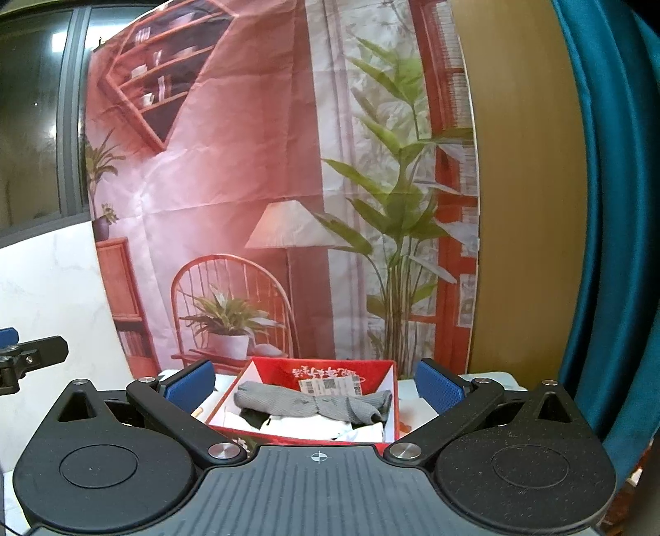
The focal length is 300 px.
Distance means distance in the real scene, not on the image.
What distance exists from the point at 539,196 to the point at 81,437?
2.861 feet

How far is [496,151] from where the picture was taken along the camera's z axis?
61.6 cm

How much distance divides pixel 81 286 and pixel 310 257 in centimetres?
104.4

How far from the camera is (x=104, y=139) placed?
0.813 meters

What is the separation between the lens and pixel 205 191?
81.1 cm

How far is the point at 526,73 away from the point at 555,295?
0.600m

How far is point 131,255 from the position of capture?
0.926 metres

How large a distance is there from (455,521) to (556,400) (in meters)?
0.057

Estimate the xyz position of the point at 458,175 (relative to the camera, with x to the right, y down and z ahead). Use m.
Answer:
(0.356, -0.280, 0.673)

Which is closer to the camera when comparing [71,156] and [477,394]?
[477,394]

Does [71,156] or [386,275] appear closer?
[386,275]

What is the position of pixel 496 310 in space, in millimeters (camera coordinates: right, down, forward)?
(489, 61, 734)

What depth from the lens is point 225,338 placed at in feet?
3.132

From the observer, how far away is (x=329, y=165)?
2.398 feet

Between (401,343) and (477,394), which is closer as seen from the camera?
(477,394)

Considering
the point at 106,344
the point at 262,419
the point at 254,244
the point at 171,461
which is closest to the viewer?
the point at 171,461

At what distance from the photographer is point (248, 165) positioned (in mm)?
766

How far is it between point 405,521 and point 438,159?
30.77 inches

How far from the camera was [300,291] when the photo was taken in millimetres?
855

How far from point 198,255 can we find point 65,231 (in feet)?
2.427

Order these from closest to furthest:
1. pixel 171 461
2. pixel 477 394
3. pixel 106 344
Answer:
1. pixel 171 461
2. pixel 477 394
3. pixel 106 344

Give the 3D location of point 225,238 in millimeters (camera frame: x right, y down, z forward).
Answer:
(-253, -139, 845)

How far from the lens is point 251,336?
932mm
